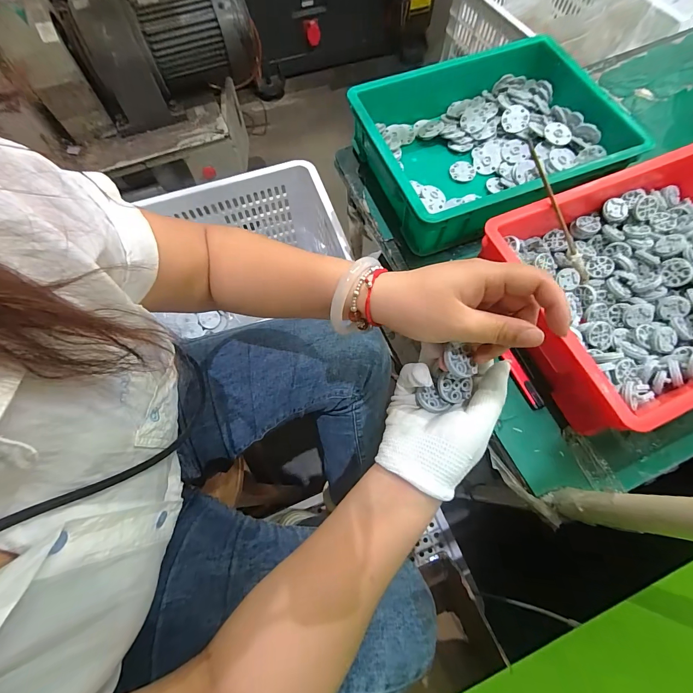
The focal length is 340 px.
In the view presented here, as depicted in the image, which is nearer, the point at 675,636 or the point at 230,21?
the point at 675,636

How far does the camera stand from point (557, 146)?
0.50 metres

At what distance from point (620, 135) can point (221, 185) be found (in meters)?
0.72

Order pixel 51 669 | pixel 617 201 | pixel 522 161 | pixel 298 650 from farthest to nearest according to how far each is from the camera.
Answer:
pixel 522 161 > pixel 617 201 > pixel 298 650 > pixel 51 669

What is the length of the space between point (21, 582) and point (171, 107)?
128.0 cm

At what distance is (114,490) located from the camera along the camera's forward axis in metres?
0.22

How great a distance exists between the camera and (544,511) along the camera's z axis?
36.8cm

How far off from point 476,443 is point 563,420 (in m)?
0.22

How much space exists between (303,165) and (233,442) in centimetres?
60.9

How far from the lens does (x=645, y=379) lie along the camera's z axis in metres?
0.37

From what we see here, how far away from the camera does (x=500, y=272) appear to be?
0.22 metres

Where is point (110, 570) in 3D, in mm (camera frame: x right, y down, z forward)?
(-147, 139, 210)

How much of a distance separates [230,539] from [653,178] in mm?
741

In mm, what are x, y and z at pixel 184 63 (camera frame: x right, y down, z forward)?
(-466, -813, 971)

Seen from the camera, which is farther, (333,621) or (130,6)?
(130,6)

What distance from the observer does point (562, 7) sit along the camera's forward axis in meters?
1.04

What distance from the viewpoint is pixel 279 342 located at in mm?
436

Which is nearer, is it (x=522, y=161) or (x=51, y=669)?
(x=51, y=669)

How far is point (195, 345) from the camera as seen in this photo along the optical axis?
0.46 meters

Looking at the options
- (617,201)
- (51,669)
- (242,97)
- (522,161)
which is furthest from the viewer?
(242,97)

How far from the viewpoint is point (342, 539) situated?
0.840 feet

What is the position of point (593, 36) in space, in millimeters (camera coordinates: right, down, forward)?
(705, -886, 966)

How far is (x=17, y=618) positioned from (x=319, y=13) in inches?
87.49
